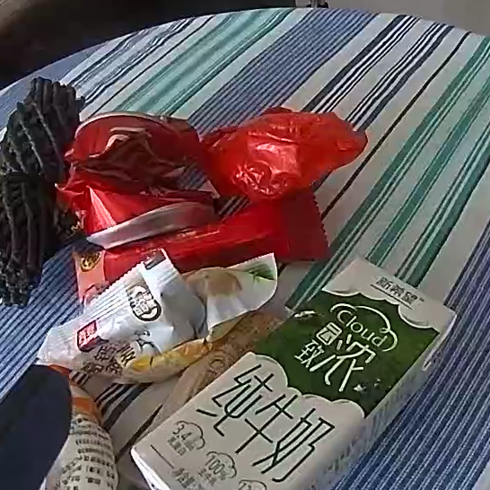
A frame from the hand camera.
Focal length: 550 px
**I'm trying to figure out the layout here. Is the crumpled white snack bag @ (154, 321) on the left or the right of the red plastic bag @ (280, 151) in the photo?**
left

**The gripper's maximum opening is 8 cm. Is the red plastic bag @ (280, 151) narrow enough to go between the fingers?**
yes

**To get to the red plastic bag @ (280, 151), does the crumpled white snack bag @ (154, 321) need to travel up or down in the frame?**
up

